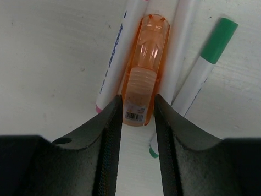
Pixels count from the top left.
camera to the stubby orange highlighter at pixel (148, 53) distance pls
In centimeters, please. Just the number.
14.9
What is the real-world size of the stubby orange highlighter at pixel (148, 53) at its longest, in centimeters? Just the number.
8.4
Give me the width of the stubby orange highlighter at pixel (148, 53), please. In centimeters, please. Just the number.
2.5
